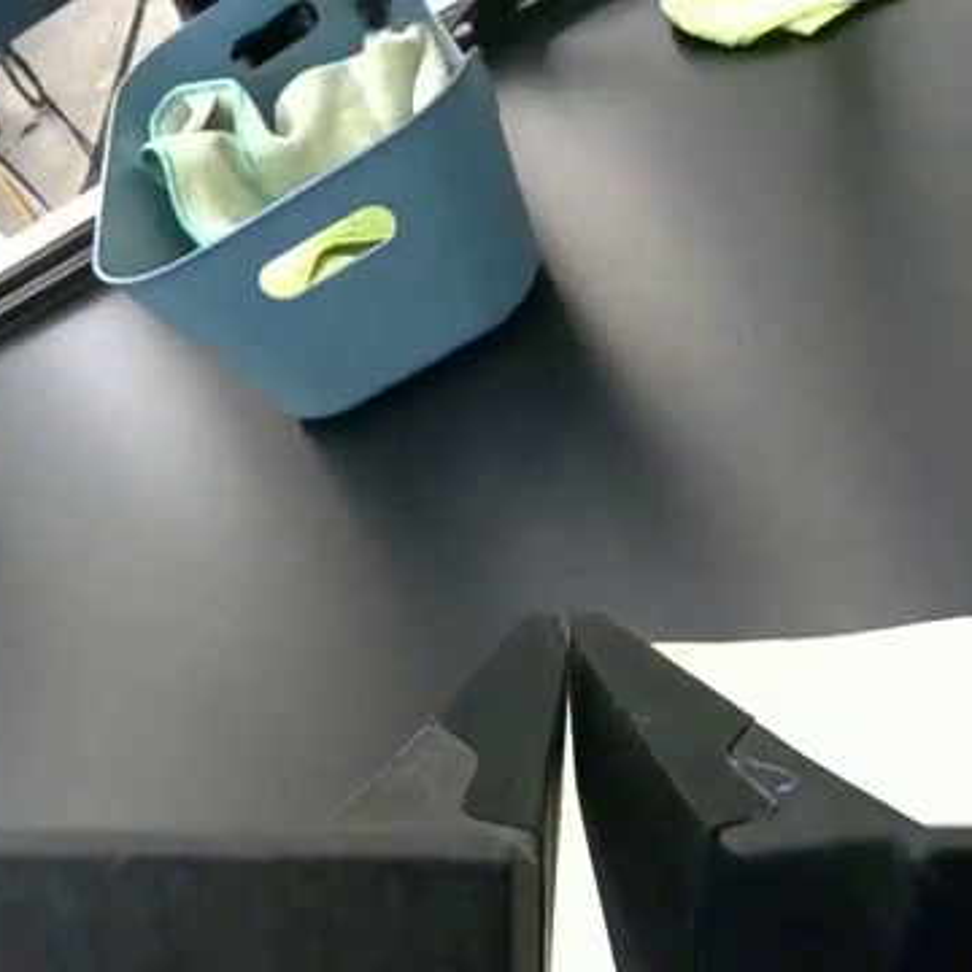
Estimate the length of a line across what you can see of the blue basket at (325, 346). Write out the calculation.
Real size ~ 16.4 cm
Edge pixels: (130, 294), (494, 86)
Apparent size = sqrt((494 - 130)**2 + (294 - 86)**2) = 419 px
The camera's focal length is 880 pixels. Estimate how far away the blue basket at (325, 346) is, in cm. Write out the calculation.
Depth = focal length * real size / apparent size = 880 * 16.4 / 419 = 34.4 cm
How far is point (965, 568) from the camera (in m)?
0.262
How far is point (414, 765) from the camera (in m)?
0.067
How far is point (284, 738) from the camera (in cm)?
33.8
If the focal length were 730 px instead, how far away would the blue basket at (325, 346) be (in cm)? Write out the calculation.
Depth = focal length * real size / apparent size = 730 * 16.4 / 419 = 28.6 cm
